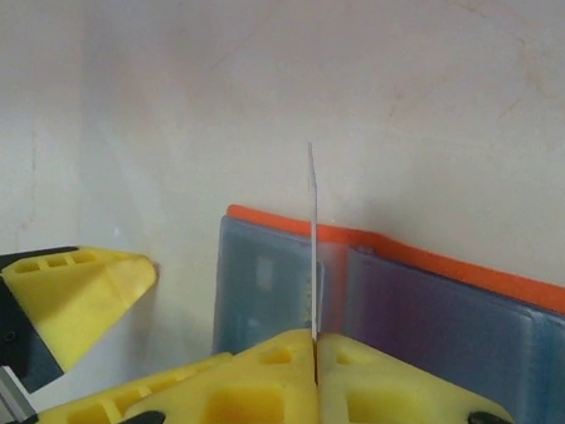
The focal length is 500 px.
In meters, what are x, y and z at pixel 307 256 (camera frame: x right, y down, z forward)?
(0.008, 0.014, 0.160)

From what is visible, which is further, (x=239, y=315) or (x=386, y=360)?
(x=239, y=315)

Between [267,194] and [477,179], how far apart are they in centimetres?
8.3

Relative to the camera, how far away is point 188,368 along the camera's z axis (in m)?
0.169

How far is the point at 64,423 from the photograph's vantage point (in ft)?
0.465

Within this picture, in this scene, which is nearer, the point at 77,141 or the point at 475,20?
the point at 475,20

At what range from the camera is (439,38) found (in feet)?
0.418

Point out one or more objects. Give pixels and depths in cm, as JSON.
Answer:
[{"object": "open card holder", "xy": [476, 313], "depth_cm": 11.8}]

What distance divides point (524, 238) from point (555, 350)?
25 mm

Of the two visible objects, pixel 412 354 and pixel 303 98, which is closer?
pixel 412 354

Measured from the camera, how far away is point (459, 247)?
0.126 meters

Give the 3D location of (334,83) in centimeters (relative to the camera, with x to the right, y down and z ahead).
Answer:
(1.7, -4.1, 15.7)

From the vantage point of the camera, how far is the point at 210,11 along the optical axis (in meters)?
0.208

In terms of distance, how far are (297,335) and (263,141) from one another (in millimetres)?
106

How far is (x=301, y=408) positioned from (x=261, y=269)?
0.373 ft

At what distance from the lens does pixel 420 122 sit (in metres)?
0.133

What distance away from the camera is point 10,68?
17.91 inches

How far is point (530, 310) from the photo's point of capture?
0.356ft
